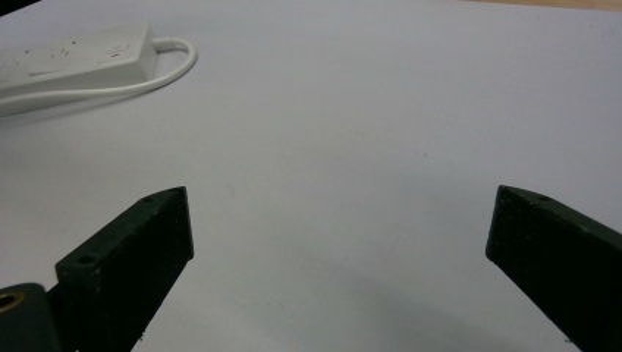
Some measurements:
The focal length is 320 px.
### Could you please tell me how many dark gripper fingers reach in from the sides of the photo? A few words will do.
Two gripper fingers

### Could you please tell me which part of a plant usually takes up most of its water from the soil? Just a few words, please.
The roots

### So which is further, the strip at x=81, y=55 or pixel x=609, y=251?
the strip at x=81, y=55

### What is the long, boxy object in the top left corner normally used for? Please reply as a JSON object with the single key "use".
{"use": "supplying electricity to several plugged-in devices"}

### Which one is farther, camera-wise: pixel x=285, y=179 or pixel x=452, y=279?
pixel x=285, y=179

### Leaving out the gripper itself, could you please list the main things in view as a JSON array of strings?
["power strip", "white cord", "white surface"]

